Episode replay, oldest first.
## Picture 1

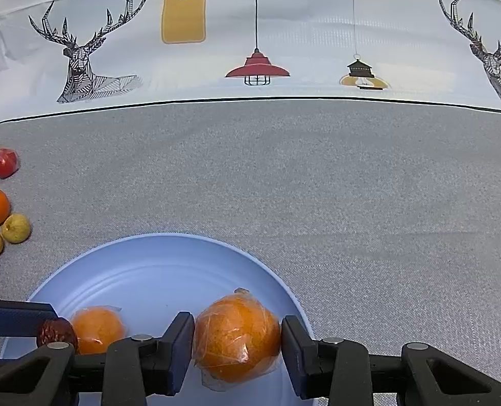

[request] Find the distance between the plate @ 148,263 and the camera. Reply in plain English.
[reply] About 27.1 cm.
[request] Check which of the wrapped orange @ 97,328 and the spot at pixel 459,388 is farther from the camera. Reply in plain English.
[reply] The farther one is the wrapped orange @ 97,328.
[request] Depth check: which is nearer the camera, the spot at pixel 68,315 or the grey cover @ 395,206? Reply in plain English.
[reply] The nearer one is the spot at pixel 68,315.
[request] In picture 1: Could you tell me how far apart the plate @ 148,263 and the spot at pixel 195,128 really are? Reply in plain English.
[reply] Roughly 18.5 cm.
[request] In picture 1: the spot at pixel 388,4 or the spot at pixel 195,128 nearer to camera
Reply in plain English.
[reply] Closer: the spot at pixel 195,128
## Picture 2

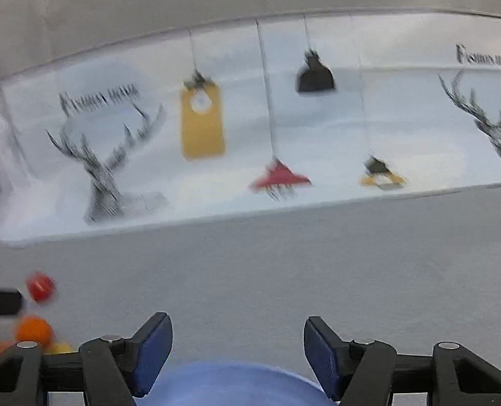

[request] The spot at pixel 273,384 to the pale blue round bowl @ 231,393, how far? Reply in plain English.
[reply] Approximately 3.4 cm.
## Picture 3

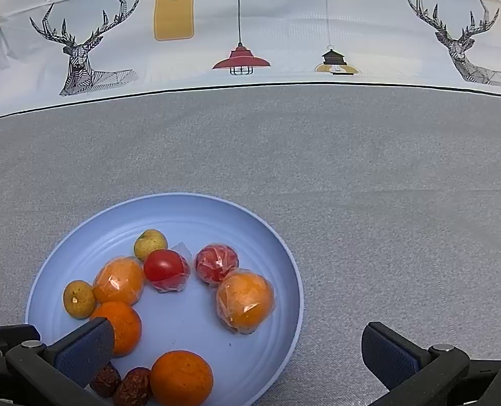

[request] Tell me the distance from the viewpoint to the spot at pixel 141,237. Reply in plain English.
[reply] Maybe 29.7 cm.
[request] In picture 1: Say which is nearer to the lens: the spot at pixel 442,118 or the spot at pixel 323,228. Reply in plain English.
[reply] The nearer one is the spot at pixel 323,228.
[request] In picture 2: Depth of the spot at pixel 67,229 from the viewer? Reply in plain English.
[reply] I'd say 50.2 cm.
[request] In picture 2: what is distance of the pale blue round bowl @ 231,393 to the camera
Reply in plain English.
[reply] Somewhere near 26.0 cm.
